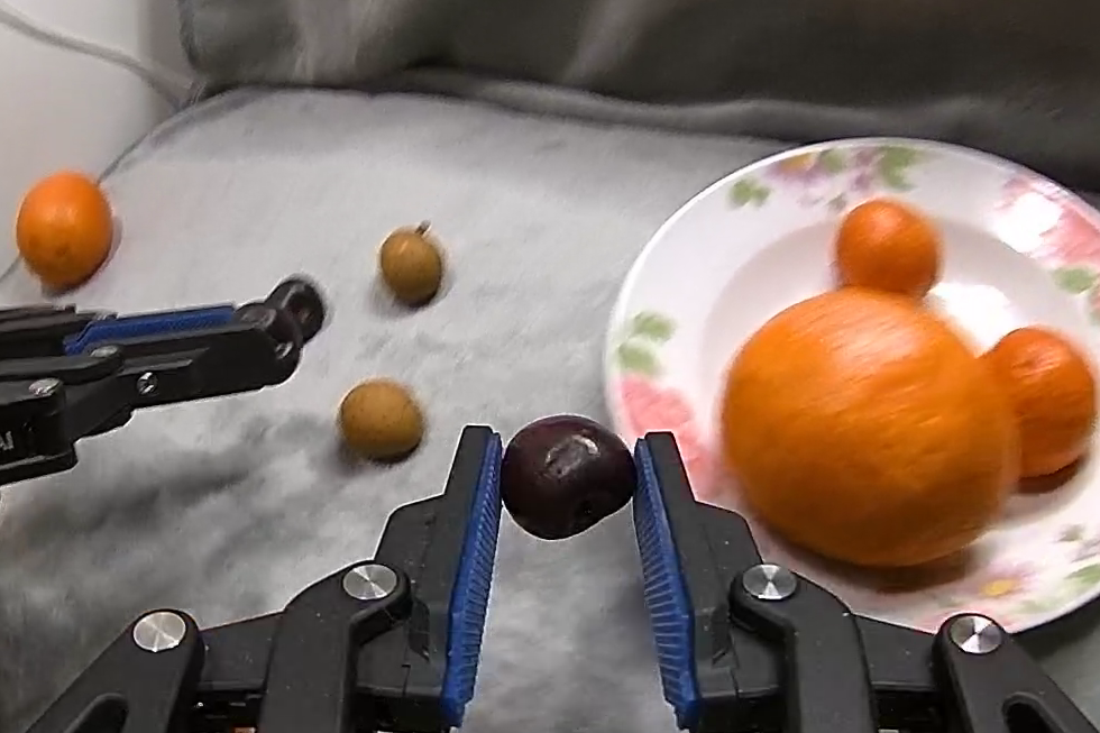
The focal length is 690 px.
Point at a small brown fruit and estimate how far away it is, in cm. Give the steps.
Pixel: (383, 420)
Endpoints: (381, 379), (381, 460)
Span in the image = 460 - 379 = 81 px
True span ≈ 2.6 cm
Distance from the camera = focal length * true span / span in the image = 690 * 2.6 / 81 = 22.1 cm
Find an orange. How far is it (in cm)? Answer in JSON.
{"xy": [869, 436], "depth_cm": 11.8}
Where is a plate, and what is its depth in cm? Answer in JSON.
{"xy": [1025, 253], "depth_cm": 19.8}
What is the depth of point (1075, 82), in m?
0.219
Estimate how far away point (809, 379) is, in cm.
12.9
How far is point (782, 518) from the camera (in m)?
0.135
